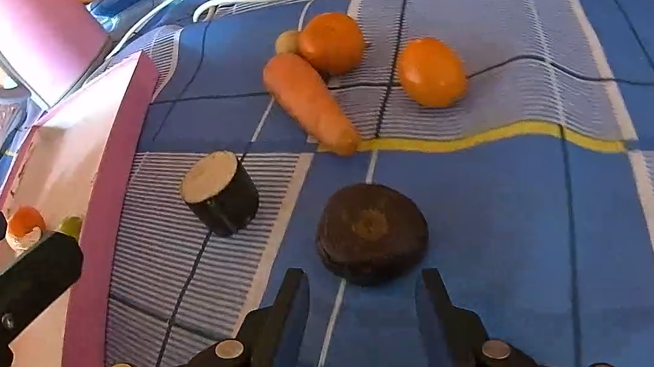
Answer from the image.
**Question:** If the dark round slice at 370,238 is ranked as less distant from the camera than the carrot at 293,83, is that ranking wrong or correct?
**Answer:** correct

**Question:** If I poke the blue checked cloth at 633,191 on its right side, will it slide toward the centre of the photo?
**Answer:** yes

**Question:** Seen through the front of a slide of this image, which side holds the blue checked cloth at 633,191, right or left?
**Answer:** right

